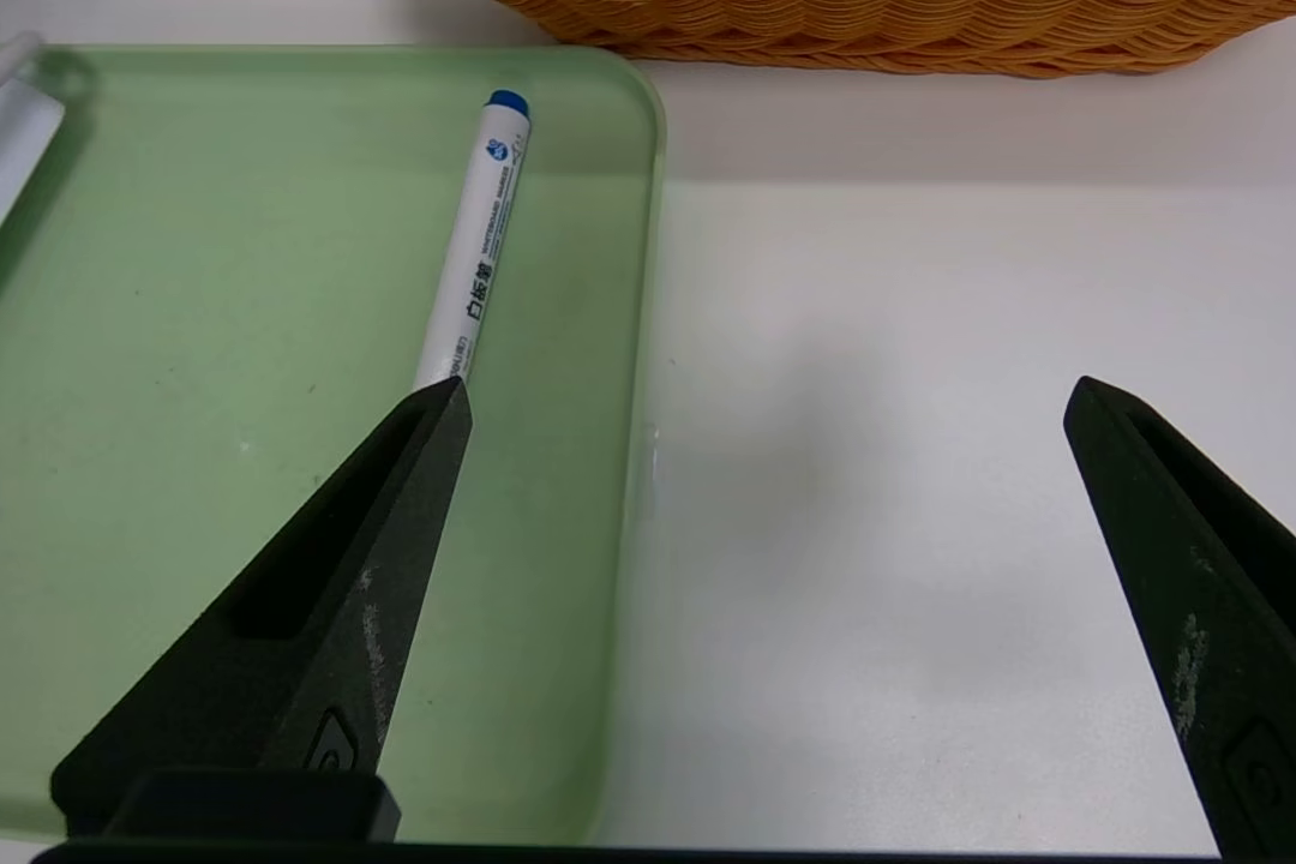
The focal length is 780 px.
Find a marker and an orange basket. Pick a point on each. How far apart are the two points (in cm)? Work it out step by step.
Marker: pixel (465, 286), depth ≈ 25.5 cm
Orange basket: pixel (1013, 37), depth ≈ 24.3 cm
Gap in the image plane ≈ 19.0 cm
Depth gap = 25.5 - 24.3 = 1.2 cm
Straight-line distance = sqrt(gap in the image plane^2 + depth gap^2) = sqrt(19.0^2 + 1.2^2) = 19.0 cm
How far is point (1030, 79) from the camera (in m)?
0.28
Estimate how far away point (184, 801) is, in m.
0.06
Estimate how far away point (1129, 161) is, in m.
0.27
